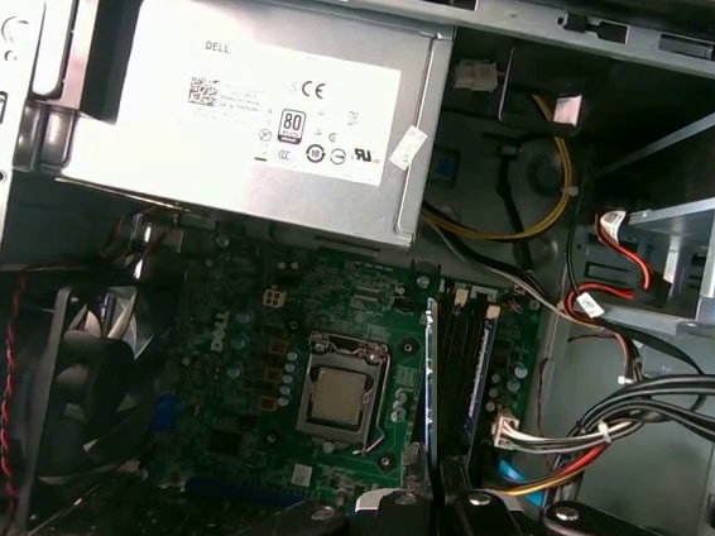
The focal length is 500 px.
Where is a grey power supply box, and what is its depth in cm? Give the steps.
Pixel: (269, 105)
Edge pixels: (124, 75), (433, 141)
Apparent span = √((433 − 124)² + (141 − 75)²) = 316 px
True span ≈ 11.4 cm
Distance from the camera = focal length × true span ÷ apparent span = 500 × 11.4 ÷ 316 = 18.0 cm
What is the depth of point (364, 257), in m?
0.324
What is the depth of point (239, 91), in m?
0.180
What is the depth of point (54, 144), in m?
0.178
